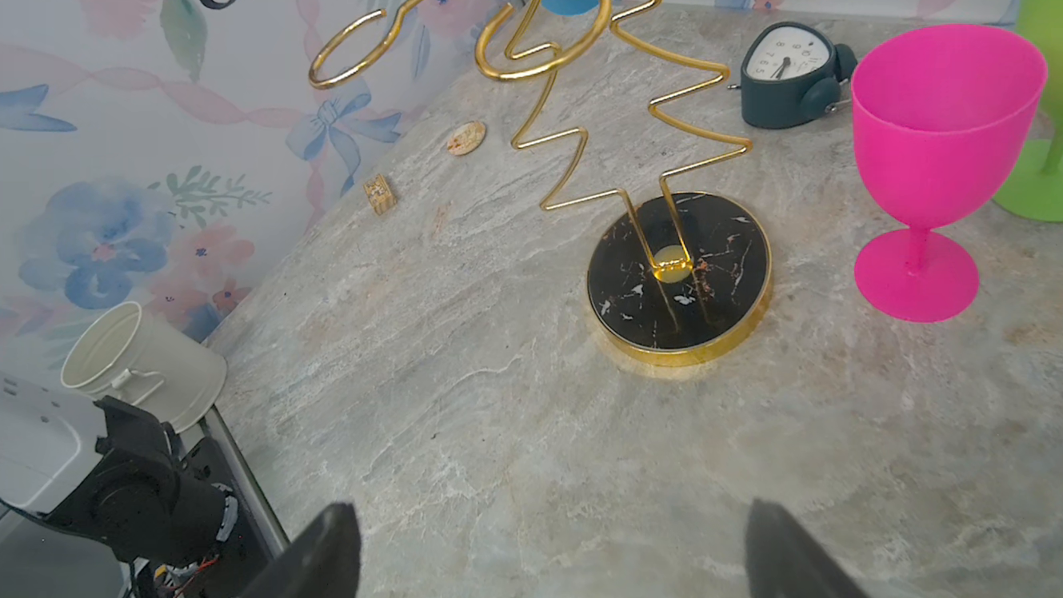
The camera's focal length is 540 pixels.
- For the small clock, is its width over 7.1 in? Yes or no?
- no
- I'd like the distance from the camera to the white cup seen at (136, 360). Answer in inches. Roughly is fine. Tell me briefly.
- Depth: 21 in.
